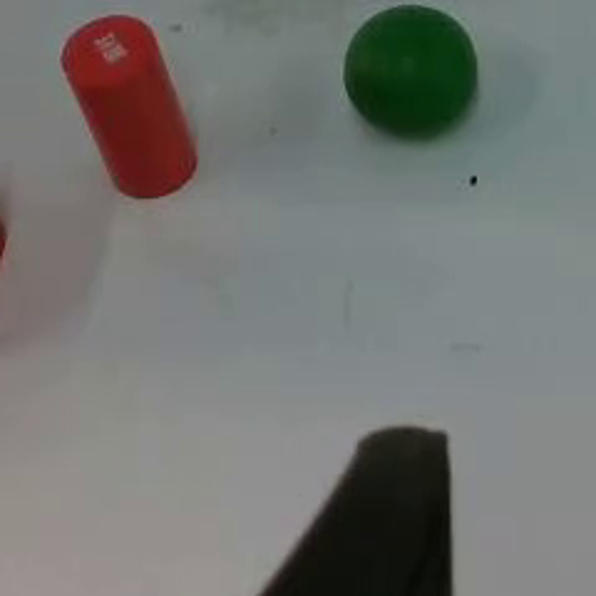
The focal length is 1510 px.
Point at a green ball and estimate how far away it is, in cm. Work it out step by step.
Location: (408, 58)
Edges: (346, 72), (475, 72)
Apparent size = 475 - 346 = 129 px
Actual size ~ 4.2 cm
Depth = focal length * actual size / apparent size = 1510 * 4.2 / 129 = 49.2 cm
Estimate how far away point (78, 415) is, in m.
0.446
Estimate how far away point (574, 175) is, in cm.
49.7
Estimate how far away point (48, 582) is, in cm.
41.2
